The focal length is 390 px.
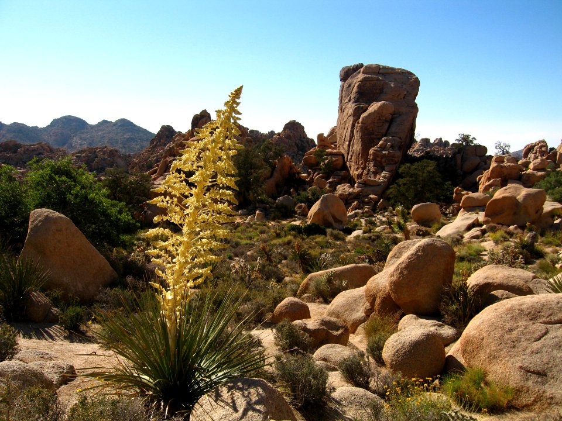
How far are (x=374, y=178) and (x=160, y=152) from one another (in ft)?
134

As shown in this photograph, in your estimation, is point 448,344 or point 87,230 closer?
point 448,344

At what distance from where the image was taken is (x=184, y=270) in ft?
12.5

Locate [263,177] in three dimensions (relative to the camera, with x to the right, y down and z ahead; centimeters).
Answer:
(-200, -383, 4497)

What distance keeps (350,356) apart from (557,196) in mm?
28216

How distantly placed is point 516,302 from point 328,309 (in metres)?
5.20

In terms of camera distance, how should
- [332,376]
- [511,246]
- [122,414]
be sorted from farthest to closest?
[511,246]
[332,376]
[122,414]

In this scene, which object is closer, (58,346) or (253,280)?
(58,346)

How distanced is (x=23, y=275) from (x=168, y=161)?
40.3 meters

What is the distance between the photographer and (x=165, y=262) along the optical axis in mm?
4055

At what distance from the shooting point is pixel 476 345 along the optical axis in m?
5.90

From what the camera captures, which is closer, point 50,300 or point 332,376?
point 332,376

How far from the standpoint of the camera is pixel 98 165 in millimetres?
67250

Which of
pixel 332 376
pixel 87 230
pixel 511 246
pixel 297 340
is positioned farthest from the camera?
pixel 511 246

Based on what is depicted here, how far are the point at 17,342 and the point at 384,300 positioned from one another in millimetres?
7275

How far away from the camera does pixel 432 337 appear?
642 cm

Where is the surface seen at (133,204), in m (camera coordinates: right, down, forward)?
(-12.66, -0.53, 33.25)

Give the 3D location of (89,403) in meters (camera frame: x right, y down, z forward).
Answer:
(-1.87, 1.89, 3.80)

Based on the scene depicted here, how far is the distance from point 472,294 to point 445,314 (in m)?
0.69

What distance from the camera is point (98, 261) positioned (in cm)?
1141

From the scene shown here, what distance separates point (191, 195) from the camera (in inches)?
192

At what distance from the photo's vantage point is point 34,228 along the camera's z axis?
10320mm

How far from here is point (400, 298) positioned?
8.41m
